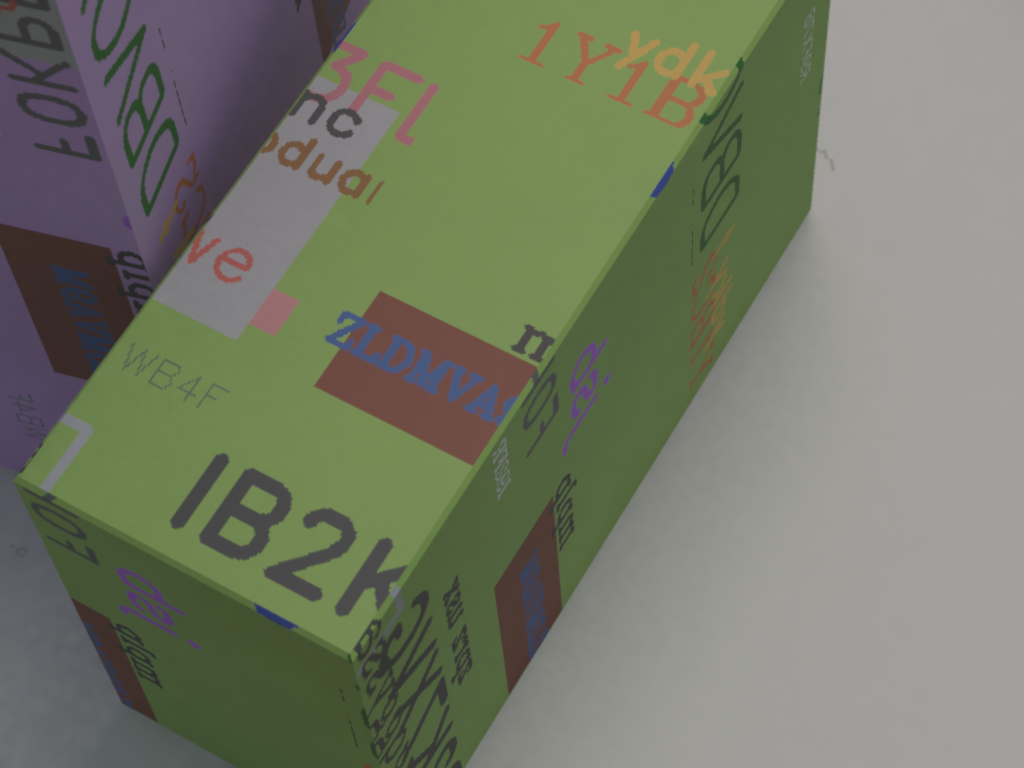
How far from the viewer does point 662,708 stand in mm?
465

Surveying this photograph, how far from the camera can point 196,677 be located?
42.7 centimetres

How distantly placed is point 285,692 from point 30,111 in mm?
100

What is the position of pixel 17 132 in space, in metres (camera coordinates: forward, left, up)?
(0.380, 0.073, 0.037)

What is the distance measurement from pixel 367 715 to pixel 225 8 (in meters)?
0.12

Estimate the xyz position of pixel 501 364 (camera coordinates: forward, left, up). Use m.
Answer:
(0.396, 0.002, 0.003)

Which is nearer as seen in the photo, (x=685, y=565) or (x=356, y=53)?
(x=356, y=53)

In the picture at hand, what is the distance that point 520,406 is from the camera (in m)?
0.39

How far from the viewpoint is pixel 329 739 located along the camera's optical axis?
0.41m

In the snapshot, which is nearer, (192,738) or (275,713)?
(275,713)

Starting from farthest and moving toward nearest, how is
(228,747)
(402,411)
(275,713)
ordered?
(228,747), (275,713), (402,411)

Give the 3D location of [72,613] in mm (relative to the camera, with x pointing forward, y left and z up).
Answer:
(481, 82, -43)

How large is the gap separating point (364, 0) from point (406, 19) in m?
0.07

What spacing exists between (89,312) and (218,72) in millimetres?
45

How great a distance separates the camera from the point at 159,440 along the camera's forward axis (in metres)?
0.39

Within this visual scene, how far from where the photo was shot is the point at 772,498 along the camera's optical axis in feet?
1.59

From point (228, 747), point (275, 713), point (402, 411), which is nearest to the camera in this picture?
point (402, 411)

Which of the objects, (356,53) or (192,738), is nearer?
(356,53)

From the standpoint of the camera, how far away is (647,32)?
1.395ft

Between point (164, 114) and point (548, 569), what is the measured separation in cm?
11.0

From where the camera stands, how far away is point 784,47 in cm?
44.1

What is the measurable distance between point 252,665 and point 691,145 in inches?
4.29

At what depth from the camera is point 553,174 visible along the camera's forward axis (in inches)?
16.24
